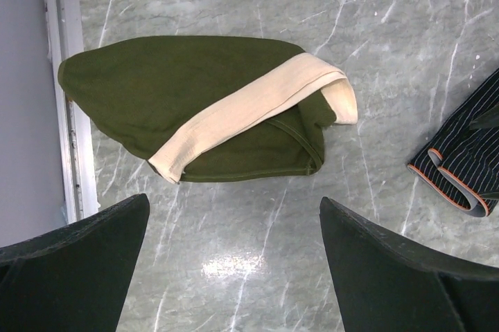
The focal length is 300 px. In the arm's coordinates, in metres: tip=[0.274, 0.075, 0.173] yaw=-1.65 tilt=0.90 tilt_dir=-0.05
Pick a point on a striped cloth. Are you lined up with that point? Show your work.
Striped cloth: at (469, 162)
Spot straight below the gripper: (246, 186)
Error right in the picture ≈ 0.206 m
Error up in the picture ≈ 0.025 m
Picture right, in the arm's axes = (cos(yaw), sin(yaw)) = (cos(-1.65), sin(-1.65)) = (-0.079, -0.997)
Picture up, in the arm's axes = (-sin(yaw), cos(yaw)) = (0.997, -0.079)
Move = error right × picture right + error up × picture up = 0.206 × (-0.079, -0.997) + 0.025 × (0.997, -0.079) = (0.009, -0.207) m
New position = tip + move = (0.274, 0.075) + (0.009, -0.207) = (0.283, -0.132) m
Distance to move = √(0.009² + (-0.207)²) = 0.207 m
Lined up (within 0.02 m)? 0.207 ≥ 0.02, so no
